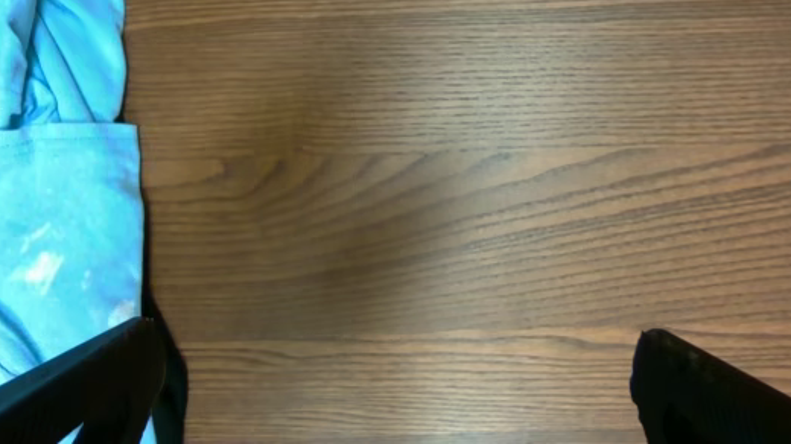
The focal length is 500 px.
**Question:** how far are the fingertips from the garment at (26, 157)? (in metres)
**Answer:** Approximately 0.299 meters.

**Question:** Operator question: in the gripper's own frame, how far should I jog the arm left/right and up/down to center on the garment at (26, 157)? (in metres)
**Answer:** Left by 0.223 meters, then down by 0.048 meters.

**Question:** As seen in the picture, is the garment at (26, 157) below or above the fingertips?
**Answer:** Above.

